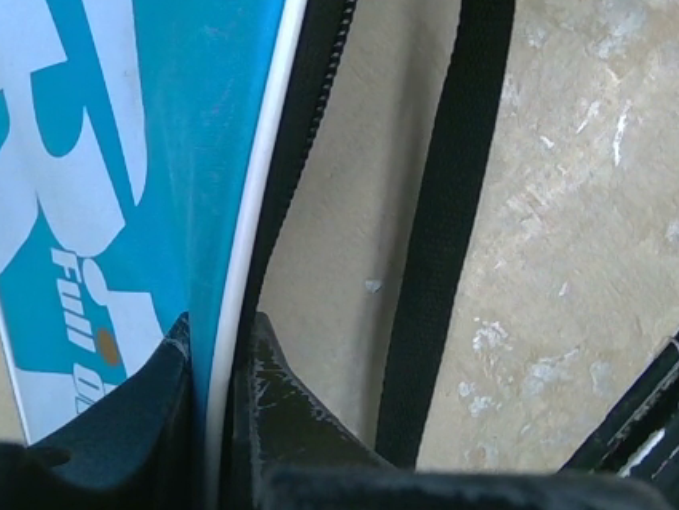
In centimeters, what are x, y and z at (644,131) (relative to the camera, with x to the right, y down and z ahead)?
(10.6, -4.3, 24.8)

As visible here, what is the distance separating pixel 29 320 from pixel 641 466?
0.735 ft

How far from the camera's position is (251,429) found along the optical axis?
86mm

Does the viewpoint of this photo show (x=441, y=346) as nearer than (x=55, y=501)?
No

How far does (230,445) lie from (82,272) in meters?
0.117

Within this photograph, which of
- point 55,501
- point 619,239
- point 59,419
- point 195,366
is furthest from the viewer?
point 619,239

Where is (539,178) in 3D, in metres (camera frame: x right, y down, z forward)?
(0.069, -0.027, 0.249)

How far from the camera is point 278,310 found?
251mm

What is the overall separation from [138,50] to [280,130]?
0.226 ft

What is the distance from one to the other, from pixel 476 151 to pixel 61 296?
0.148 m

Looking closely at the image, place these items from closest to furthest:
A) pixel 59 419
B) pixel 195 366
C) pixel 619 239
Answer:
1. pixel 195 366
2. pixel 59 419
3. pixel 619 239

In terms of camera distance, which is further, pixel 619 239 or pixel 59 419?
pixel 619 239

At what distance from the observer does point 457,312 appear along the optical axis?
0.255m

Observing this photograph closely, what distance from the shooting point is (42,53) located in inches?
7.07

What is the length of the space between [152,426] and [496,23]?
0.200 metres

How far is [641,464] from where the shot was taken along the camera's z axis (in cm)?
26.5

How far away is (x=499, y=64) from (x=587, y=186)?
0.053 metres

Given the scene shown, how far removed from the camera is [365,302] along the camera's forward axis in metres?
0.252

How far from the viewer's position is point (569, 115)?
24.6 cm

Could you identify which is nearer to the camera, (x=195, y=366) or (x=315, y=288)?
(x=195, y=366)

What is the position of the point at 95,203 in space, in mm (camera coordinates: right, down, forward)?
(-66, -14, 178)

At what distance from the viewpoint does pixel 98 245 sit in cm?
18.2

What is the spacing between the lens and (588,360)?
0.856 feet
